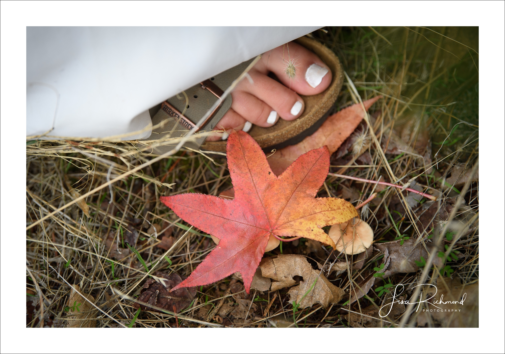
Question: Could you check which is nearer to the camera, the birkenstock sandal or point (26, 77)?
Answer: point (26, 77)

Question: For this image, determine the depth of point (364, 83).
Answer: 8.4 in

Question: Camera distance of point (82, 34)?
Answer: 5.9 in

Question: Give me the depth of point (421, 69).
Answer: 8.3 in

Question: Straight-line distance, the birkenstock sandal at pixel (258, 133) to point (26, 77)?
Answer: 5.0 in

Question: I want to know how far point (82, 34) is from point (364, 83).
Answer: 6.6 in

